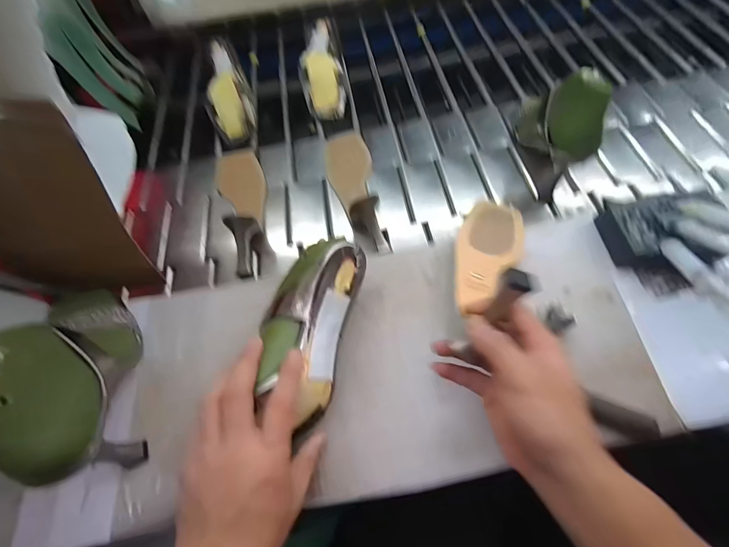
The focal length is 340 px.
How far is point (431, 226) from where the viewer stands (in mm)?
514

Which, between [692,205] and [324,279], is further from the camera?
[692,205]

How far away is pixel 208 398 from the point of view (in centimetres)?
27.5

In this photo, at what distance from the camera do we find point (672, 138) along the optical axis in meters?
0.572

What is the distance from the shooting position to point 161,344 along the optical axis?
39.1 cm

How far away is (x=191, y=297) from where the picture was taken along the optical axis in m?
0.415

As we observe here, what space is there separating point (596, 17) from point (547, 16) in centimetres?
9.9

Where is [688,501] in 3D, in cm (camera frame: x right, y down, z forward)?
(60.0, 42.3, 62.9)

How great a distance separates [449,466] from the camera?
12.68 inches

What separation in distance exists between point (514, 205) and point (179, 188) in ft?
1.831

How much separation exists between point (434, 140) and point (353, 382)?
44.5 centimetres

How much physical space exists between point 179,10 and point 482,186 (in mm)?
793

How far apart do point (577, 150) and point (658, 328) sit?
0.756ft

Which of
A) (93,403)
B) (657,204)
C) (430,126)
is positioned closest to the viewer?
(93,403)

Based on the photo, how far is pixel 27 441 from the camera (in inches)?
8.96

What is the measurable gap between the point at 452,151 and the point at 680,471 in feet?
2.388

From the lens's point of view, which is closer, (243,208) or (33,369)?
(33,369)

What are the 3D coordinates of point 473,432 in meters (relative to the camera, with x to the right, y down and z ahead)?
(0.105, 0.154, 0.328)

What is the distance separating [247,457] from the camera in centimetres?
24.9

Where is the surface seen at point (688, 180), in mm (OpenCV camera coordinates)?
(492, -141, 515)

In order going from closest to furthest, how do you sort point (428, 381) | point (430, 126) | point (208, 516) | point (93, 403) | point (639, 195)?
point (208, 516), point (93, 403), point (428, 381), point (639, 195), point (430, 126)

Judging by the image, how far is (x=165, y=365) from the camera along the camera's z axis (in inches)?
14.69

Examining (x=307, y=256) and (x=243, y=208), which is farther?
(x=243, y=208)
